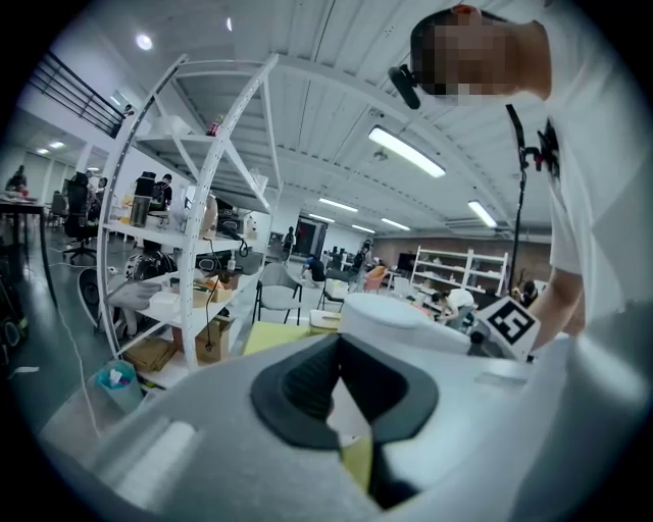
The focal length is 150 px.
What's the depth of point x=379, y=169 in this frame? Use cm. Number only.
283.8

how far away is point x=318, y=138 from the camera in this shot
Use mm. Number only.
2233

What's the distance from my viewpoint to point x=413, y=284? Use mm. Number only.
4940

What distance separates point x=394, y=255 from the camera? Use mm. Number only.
5278

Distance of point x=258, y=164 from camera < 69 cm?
No.

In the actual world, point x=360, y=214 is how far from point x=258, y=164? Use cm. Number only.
385.0

